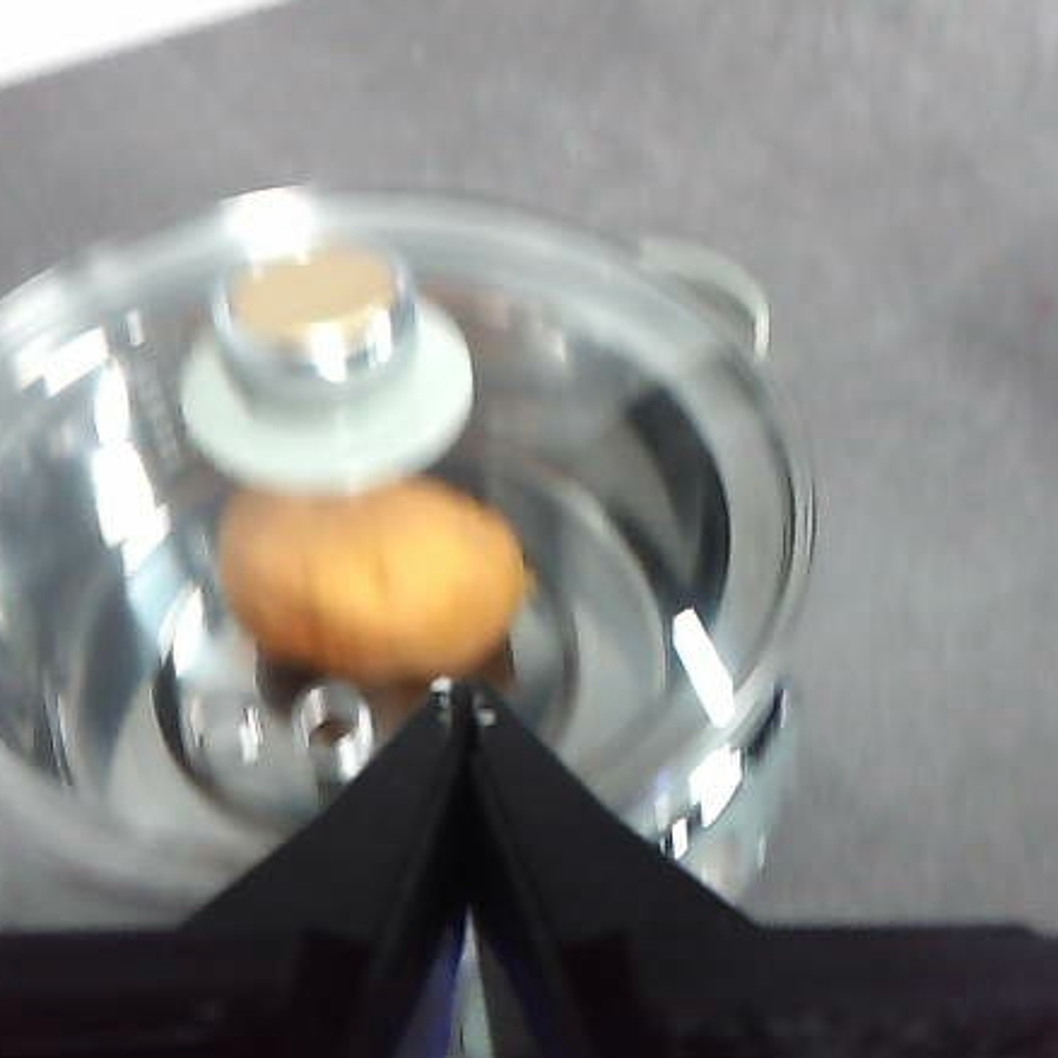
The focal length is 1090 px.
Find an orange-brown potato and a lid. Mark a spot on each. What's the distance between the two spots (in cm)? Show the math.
Orange-brown potato: at (374, 577), depth ~ 29.8 cm
Lid: at (637, 435), depth ~ 34.4 cm
Offset in the image plane ~ 8.9 cm
Depth offset = 34.4 - 29.8 = 4.6 cm
Total distance = sqrt(offset in the image plane**2 + depth offset**2) = sqrt(8.9**2 + 4.6**2) = 10.0 cm
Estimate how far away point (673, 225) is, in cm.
57.0
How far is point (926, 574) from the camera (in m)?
0.419
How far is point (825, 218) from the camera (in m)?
0.568
